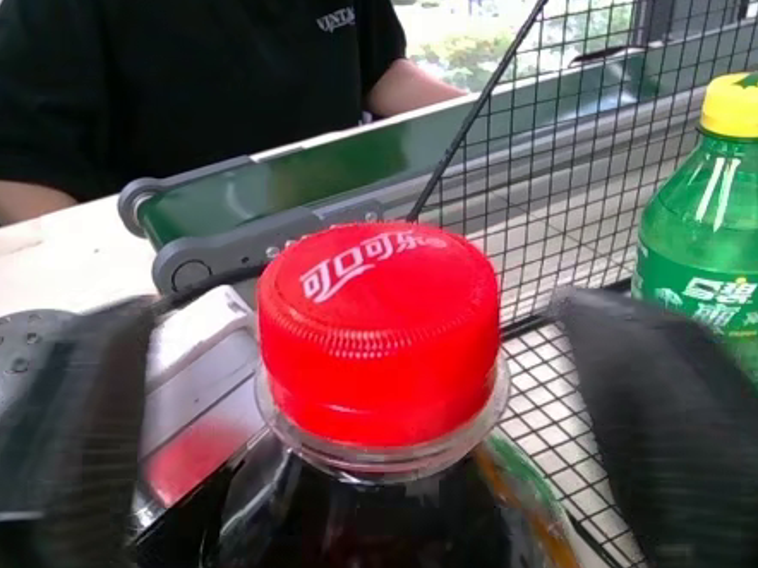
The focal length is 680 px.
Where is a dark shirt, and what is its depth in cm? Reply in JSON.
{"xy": [151, 52], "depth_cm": 72.1}
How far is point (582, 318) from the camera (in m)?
0.086
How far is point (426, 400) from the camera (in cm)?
7.0
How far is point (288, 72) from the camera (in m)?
0.806
